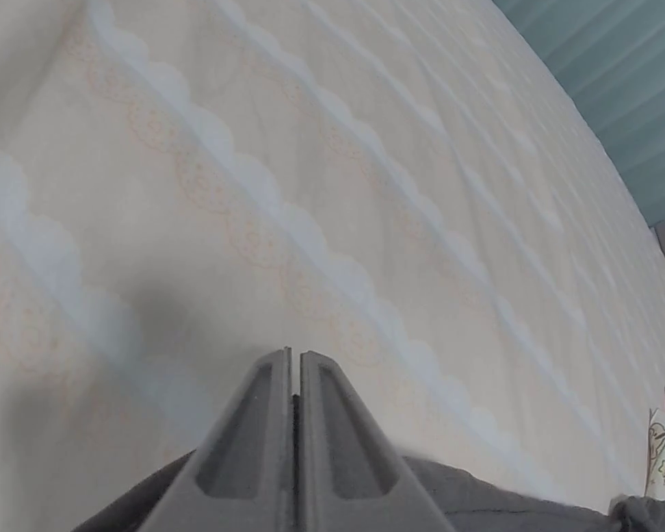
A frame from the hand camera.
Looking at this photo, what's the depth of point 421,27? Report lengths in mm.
318 millimeters
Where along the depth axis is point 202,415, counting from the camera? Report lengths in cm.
10.8 centimeters
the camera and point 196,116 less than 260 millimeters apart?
yep
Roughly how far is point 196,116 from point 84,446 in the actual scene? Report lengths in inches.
5.0 inches
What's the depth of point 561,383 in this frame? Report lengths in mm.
250 millimeters
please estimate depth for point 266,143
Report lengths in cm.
15.0 centimeters
